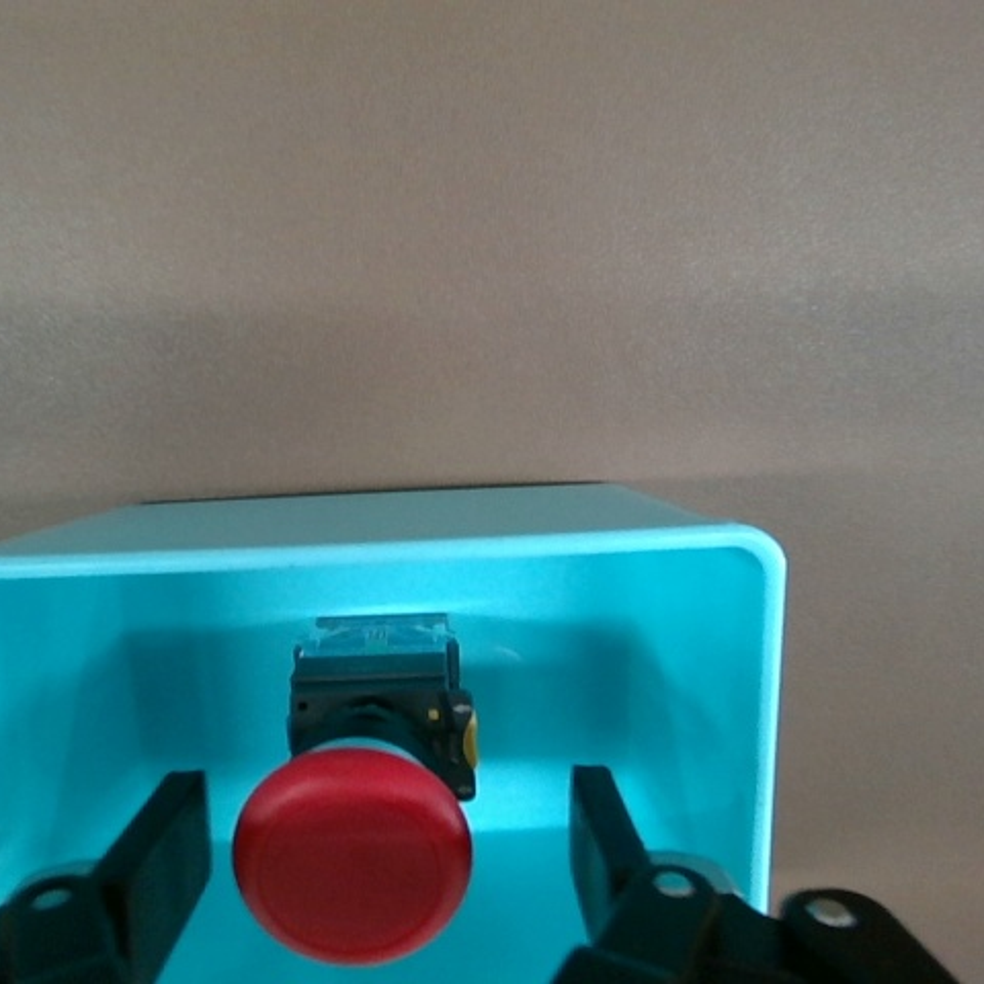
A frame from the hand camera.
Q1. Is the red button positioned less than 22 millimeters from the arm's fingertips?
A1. no

